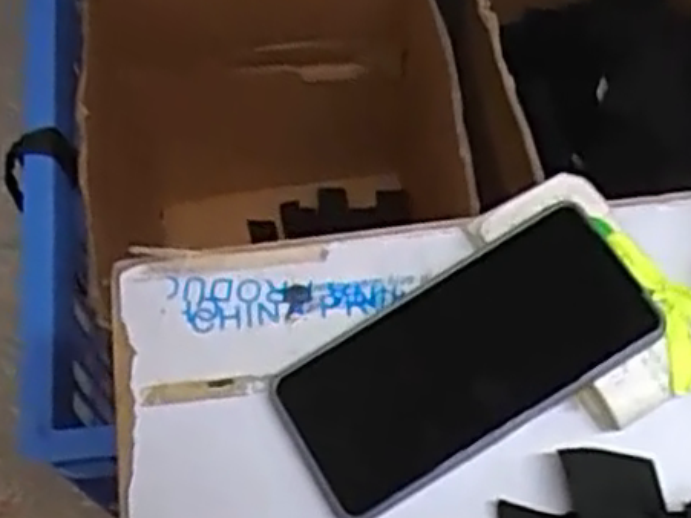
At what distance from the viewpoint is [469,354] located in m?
0.453

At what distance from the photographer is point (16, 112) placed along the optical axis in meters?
1.388

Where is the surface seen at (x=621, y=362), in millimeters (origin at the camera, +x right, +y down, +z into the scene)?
(120, 45, 444)

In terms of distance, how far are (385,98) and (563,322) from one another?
2.386ft

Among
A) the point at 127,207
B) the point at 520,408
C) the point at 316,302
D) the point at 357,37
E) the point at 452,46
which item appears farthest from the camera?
the point at 127,207

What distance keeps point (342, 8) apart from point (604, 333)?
0.683 m

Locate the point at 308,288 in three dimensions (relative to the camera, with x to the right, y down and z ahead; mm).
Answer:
(-17, 14, 489)

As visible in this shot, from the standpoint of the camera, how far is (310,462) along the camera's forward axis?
449 millimetres

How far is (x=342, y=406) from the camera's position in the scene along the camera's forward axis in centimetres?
45.3

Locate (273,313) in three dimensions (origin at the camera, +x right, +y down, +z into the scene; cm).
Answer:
(-3.4, 2.6, 48.6)

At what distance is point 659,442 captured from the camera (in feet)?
1.470

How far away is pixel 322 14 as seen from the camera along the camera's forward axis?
1068 millimetres

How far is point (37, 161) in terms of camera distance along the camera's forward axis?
32.94 inches

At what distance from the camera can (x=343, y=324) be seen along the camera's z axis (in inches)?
18.98

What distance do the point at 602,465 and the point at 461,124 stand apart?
480 millimetres

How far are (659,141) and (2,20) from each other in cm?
93.4

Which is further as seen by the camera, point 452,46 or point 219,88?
point 219,88

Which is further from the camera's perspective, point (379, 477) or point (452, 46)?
point (452, 46)

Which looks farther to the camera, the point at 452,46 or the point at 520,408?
the point at 452,46

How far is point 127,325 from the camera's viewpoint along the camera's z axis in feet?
1.582

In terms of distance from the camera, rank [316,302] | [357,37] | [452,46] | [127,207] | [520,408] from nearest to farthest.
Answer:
[520,408] → [316,302] → [452,46] → [357,37] → [127,207]

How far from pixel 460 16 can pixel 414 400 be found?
1.596ft
